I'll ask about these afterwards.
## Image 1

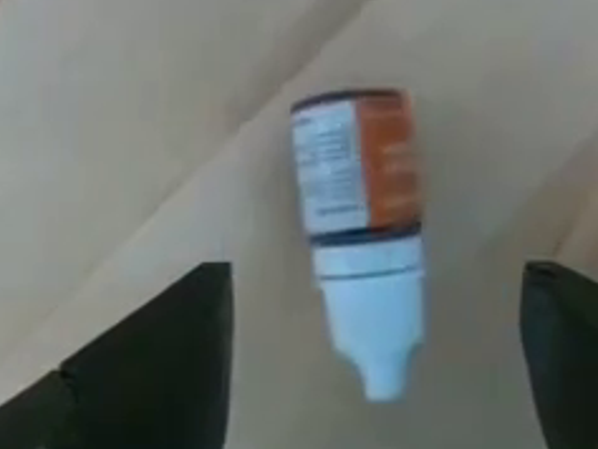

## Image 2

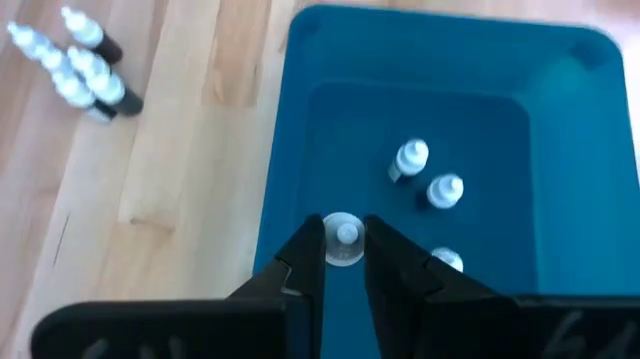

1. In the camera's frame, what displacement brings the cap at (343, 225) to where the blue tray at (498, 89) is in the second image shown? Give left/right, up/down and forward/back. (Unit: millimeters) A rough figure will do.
124 right, 82 up, 126 forward
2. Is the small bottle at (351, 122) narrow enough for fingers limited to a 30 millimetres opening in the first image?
Yes
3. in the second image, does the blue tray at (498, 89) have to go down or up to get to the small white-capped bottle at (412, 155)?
down
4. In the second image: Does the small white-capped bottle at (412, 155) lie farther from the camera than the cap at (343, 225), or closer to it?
farther
